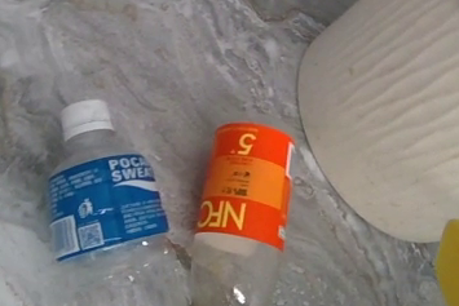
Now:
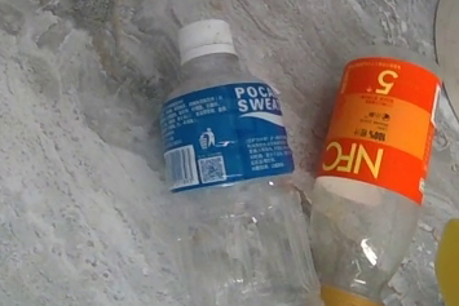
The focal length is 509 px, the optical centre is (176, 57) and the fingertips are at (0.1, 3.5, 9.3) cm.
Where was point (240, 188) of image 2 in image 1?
[117, 251]
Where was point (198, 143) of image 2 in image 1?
[77, 213]
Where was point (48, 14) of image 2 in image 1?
out of view
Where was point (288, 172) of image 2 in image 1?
[163, 232]
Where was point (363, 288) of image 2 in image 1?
out of view
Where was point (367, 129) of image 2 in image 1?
[232, 187]
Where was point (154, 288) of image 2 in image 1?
out of view
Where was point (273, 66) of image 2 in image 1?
[153, 136]
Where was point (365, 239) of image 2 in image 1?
[236, 286]
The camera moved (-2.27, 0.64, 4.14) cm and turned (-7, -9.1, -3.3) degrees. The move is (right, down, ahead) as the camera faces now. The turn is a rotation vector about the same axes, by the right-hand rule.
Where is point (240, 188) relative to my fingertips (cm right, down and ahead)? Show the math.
In image 1: (117, 251)
Lens distortion: small
Without the rotation = (117, 251) rotated by (7, 9.1, 3.3) degrees = (190, 180)
Shift in x = 190 − 240 = -50 px
Pixels from centre = 190 − 176 = 14 px
Depth = (focal length × move right − pixels from centre × move ahead) / shift = (509 × (-2.27) − 14 × 4.14) / (-50) = (-1155.43 − 57.96) / (-50) = -1213.39 / (-50) = 24.3 cm
Right of the camera = (x − centre x) × depth / focal length = (240 − 176) × 24.3 / 509 = 3.1 cm
Down from the camera = (y − centre y) × depth / focal length = (188 − 57) × 24.3 / 509 = 6.3 cm
Offset = (right, down, depth) − fingertips = (3.1, 6.3, 24.3) − (0.1, 3.5, 9.3) = (3.0, 2.8, 15.0) cm
Between the fingers? no
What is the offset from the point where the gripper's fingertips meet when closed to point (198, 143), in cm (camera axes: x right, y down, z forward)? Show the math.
In image 1: (77, 213)
Lens distortion: small
Without the rotation = (77, 213) rotated by (7, 9.1, 3.3) degrees = (154, 141)
Shift in x = 154 − 198 = -44 px
Pixels from centre = 154 − 176 = -22 px
Depth = (focal length × move right − pixels from centre × move ahead) / shift = (509 × (-2.27) − (-22) × 4.14) / (-44) = (-1155.43 − (-91.08)) / (-44) = -1064.35 / (-44) = 24.2 cm
Right of the camera = (x − centre x) × depth / focal length = (198 − 176) × 24.2 / 509 = 1.0 cm
Down from the camera = (y − centre y) × depth / focal length = (143 − 57) × 24.2 / 509 = 4.1 cm
Offset = (right, down, depth) − fingertips = (1.0, 4.1, 24.2) − (0.1, 3.5, 9.3) = (0.9, 0.6, 14.9) cm
Between the fingers? no
